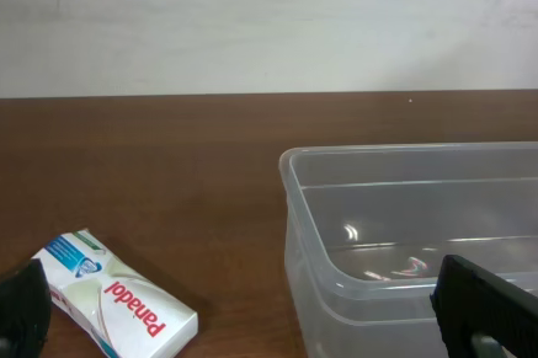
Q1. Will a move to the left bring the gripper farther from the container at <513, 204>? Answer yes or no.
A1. yes

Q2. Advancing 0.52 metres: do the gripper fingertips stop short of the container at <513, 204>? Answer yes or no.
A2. no

